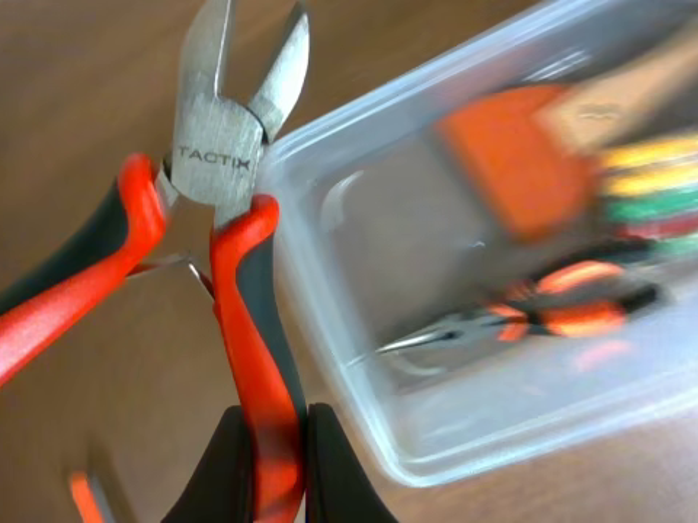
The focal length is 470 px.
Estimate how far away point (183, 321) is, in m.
0.348
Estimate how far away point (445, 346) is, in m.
0.318
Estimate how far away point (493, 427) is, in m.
0.316
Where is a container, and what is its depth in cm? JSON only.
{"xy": [396, 249], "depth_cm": 32.0}
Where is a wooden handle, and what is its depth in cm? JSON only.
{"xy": [607, 106], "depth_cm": 28.1}
